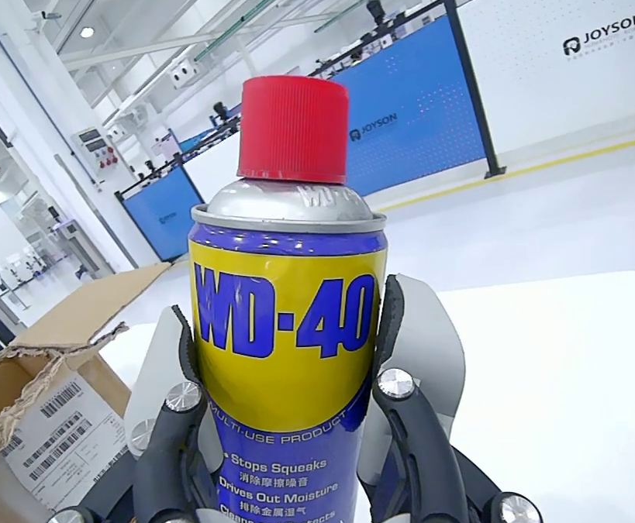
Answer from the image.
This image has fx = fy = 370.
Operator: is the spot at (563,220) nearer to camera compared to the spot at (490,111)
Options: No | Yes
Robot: Yes
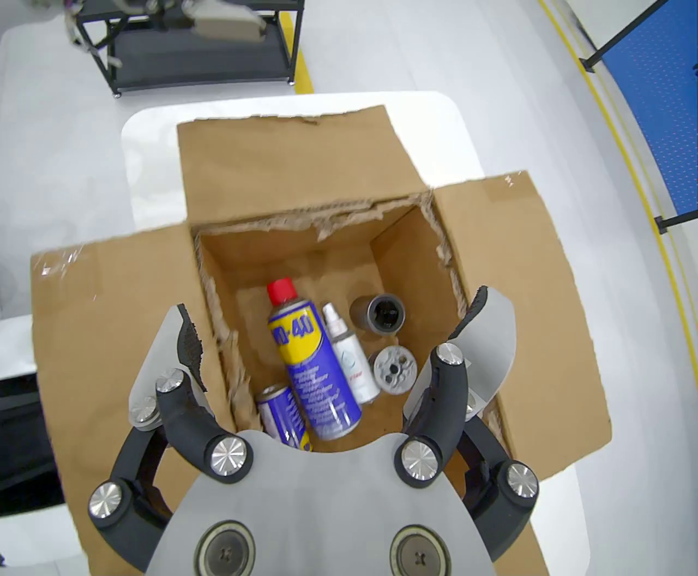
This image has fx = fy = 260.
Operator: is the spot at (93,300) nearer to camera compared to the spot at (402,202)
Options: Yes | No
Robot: Yes
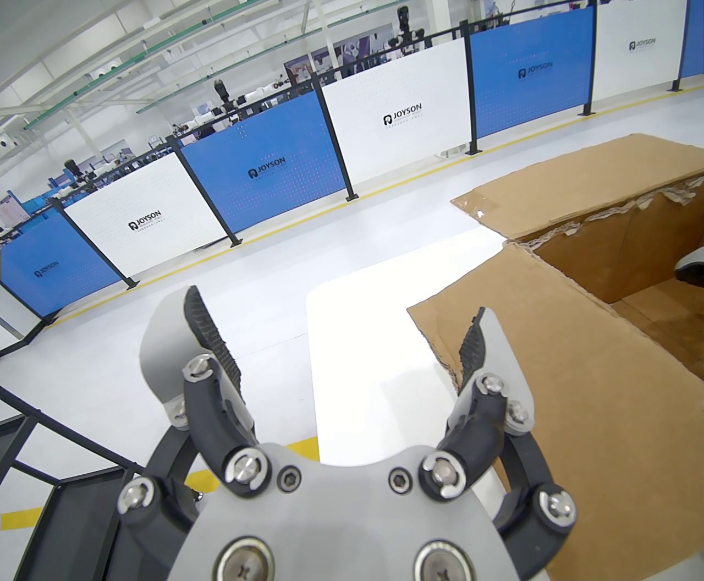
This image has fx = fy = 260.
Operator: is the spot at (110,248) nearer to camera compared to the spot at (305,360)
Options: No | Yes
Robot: No
